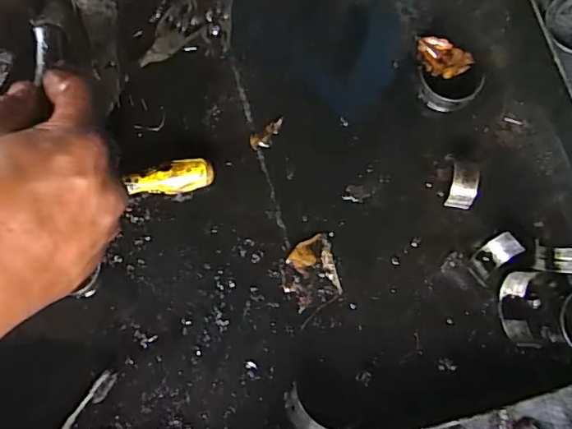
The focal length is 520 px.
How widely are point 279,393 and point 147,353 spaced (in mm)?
133

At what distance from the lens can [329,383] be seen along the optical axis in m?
0.511

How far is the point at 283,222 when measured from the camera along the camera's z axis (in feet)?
1.765

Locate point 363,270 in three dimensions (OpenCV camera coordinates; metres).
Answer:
(0.079, 0.057, 0.530)

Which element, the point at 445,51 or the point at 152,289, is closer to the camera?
the point at 152,289

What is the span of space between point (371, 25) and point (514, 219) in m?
0.265

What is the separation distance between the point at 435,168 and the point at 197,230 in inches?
10.18

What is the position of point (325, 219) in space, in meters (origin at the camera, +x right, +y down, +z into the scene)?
(0.041, 0.006, 0.538)

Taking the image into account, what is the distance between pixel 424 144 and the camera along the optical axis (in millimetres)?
562

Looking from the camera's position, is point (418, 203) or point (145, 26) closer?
point (145, 26)

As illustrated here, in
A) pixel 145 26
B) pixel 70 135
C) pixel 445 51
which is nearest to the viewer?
pixel 70 135

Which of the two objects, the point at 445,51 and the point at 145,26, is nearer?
the point at 145,26

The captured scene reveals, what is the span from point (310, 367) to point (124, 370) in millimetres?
179

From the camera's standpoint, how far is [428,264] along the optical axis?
0.534 meters

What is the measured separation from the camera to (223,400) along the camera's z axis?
498mm

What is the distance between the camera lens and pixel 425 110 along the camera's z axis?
22.47 inches

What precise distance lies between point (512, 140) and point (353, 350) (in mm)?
285

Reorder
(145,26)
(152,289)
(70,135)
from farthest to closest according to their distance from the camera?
(152,289) > (145,26) > (70,135)

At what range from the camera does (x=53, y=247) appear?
0.712ft

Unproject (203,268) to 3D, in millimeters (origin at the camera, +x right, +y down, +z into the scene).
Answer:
(-83, 54, 524)

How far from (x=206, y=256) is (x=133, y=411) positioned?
6.35 inches

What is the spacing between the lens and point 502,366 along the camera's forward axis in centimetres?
51.3

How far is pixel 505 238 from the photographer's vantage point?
1.714 feet
